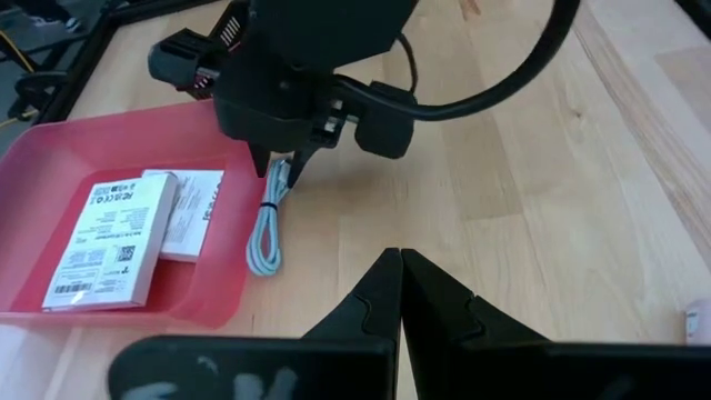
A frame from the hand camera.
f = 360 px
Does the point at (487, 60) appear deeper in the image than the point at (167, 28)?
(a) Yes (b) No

b

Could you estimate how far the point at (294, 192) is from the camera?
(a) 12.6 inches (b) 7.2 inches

a

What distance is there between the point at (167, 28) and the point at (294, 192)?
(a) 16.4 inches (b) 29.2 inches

a

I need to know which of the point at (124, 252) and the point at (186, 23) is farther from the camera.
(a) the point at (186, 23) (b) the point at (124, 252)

a

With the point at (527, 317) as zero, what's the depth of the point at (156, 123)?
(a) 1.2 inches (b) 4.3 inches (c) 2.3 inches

b

